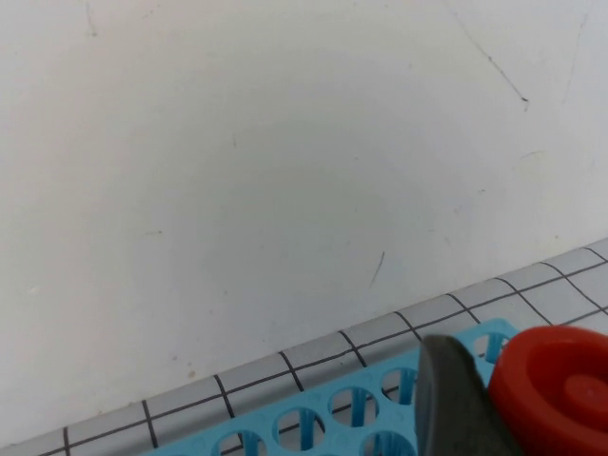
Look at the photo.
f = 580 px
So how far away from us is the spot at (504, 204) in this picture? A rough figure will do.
About 18 in.

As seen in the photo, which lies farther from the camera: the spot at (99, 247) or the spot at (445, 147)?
The spot at (445, 147).

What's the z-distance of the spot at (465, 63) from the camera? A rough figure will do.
About 14 in.

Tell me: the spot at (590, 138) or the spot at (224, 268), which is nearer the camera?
The spot at (224, 268).

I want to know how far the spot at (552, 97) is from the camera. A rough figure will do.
About 16 in.

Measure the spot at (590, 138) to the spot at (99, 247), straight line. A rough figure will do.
About 14 in.

